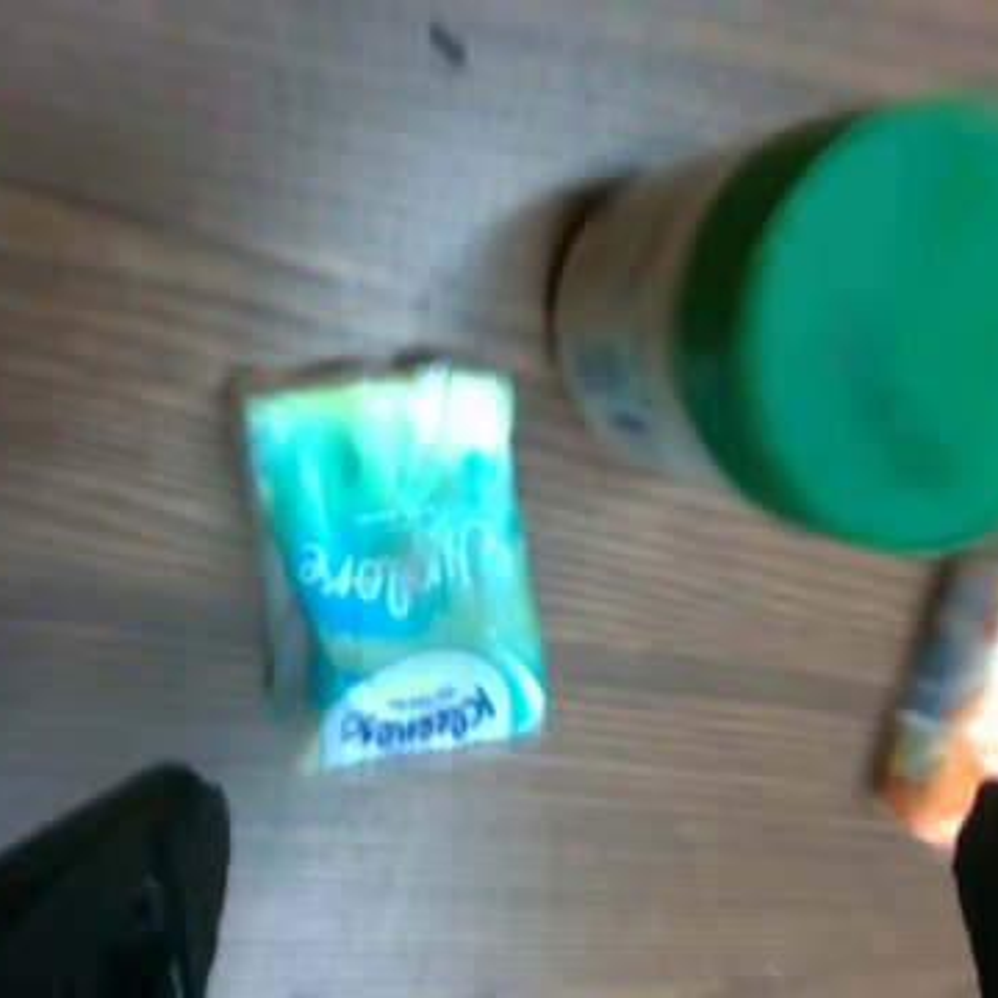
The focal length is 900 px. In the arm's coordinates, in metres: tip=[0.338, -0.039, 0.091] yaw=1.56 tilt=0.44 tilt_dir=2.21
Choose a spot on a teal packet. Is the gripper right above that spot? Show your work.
Teal packet: pixel (408, 675)
Going straight down, the gripper lands at: (437, 608)
Gap right in the image ≈ -0.006 m
Gap up in the image ≈ -0.012 m
Image right, in the arm's axes = (cos(yaw), sin(yaw)) = (cos(1.56), sin(1.56)) = (0.011, 1.000)
Image up, in the arm's axes = (-sin(yaw), cos(yaw)) = (-1.000, 0.011)
Move = gap right * image right + gap up * image up = -0.006 * (0.011, 1.000) + (-0.012) * (-1.000, 0.011) = (0.012, -0.006) m
Target = tip + move = (0.338, -0.039) + (0.012, -0.006) = (0.350, -0.045) m
Length of the move = sqrt(0.012^2 + (-0.006)^2) = 0.013 m
Lined up (within 0.02 m)? 0.013 < 0.02, so yes
